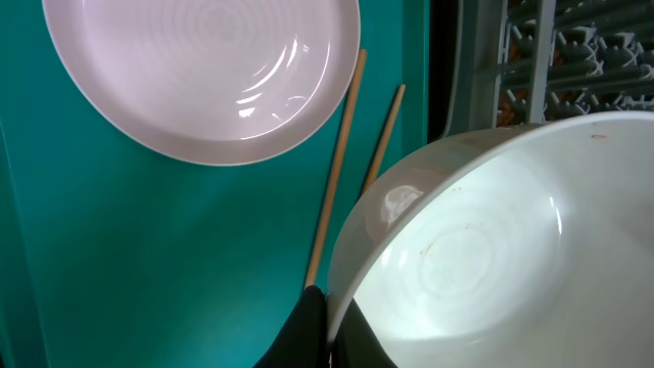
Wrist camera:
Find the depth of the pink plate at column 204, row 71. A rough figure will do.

22 cm

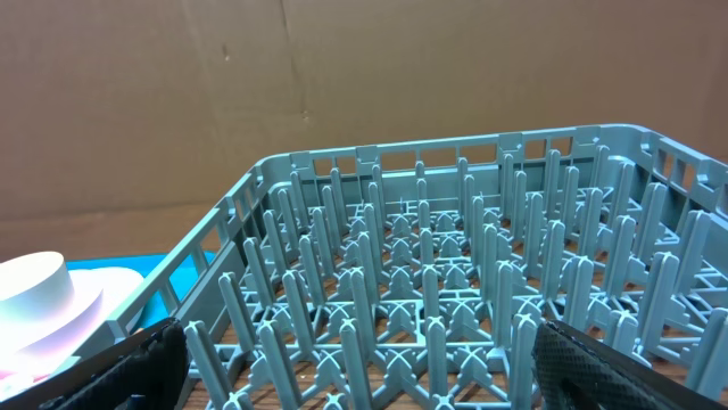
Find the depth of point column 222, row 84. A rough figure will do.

57 cm

